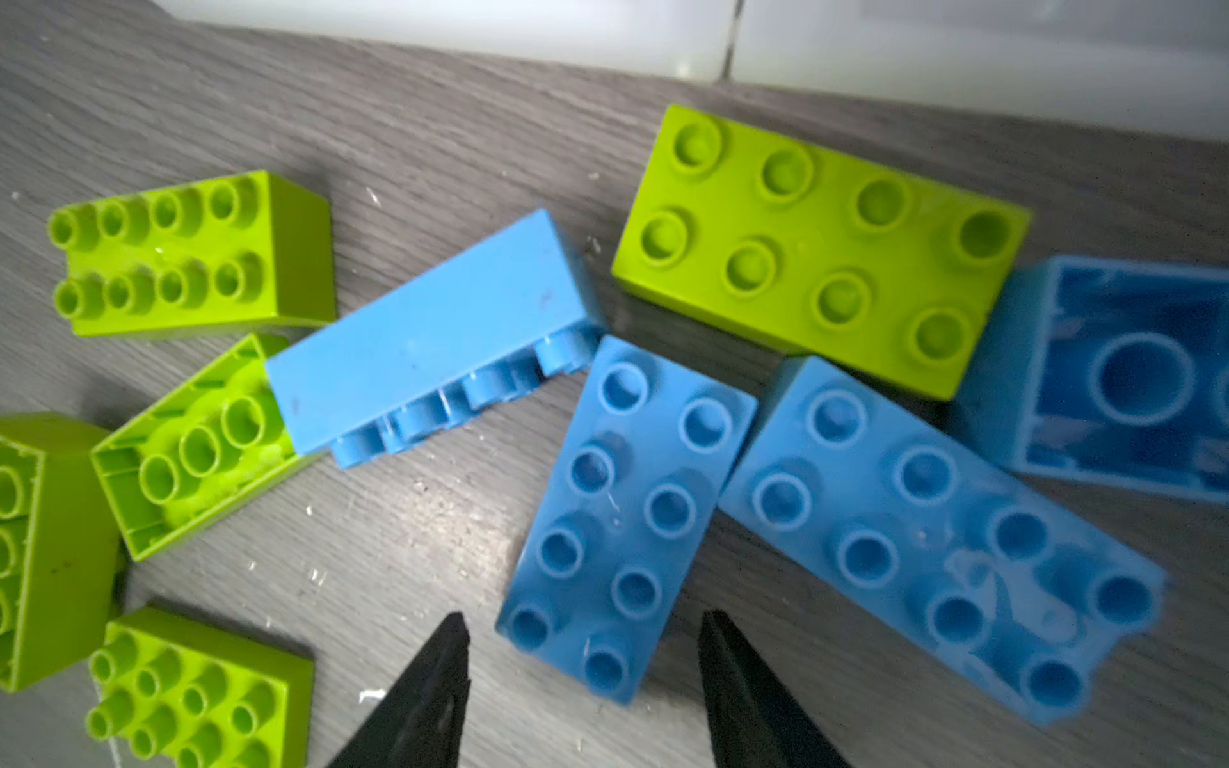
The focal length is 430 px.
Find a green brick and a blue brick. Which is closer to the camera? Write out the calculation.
Green brick: pixel (207, 257), depth ≈ 10.1 cm
Blue brick: pixel (975, 566), depth ≈ 7.2 cm
Depths: 7.2 < 10.1
Answer: blue brick
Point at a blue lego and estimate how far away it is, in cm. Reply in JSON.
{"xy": [454, 345], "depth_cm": 7.8}
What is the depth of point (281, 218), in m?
0.101
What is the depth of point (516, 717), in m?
0.111
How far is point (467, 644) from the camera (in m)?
0.090
